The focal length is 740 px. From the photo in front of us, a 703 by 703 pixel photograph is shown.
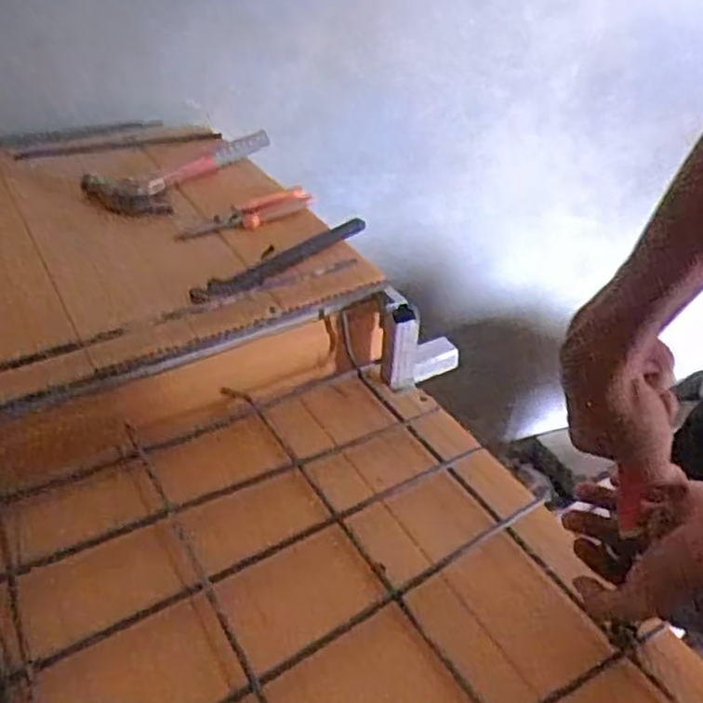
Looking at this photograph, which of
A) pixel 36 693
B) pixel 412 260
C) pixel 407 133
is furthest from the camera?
pixel 412 260

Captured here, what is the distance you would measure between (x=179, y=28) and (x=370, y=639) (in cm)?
93.8

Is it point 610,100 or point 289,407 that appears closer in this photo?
point 289,407

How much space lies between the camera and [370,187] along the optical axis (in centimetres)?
136.2

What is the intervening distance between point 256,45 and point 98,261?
479 millimetres

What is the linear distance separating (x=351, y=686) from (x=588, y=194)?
1.153m

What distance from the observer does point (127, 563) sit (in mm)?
642

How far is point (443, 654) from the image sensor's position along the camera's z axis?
1.870ft

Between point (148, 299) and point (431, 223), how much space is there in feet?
2.251

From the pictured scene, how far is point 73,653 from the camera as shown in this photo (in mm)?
566

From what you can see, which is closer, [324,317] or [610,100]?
[324,317]

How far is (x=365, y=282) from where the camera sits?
825 millimetres

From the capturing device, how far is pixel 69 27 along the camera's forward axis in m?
1.143

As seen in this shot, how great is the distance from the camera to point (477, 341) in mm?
1648

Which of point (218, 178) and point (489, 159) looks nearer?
point (218, 178)

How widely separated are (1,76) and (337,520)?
1.042 meters

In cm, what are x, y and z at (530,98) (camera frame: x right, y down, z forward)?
(31.4, -44.4, 130.5)

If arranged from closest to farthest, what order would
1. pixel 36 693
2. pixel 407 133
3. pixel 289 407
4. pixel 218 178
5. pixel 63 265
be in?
pixel 36 693
pixel 289 407
pixel 63 265
pixel 218 178
pixel 407 133

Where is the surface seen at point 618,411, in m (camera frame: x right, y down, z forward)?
(0.162, 0.036, 0.452)

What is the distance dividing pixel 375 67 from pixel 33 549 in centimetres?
90.6

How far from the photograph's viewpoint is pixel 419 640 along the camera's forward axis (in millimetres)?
576

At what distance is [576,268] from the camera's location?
155.1 cm

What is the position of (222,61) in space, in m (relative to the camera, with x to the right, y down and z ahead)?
(-0.208, -0.467, 1.201)
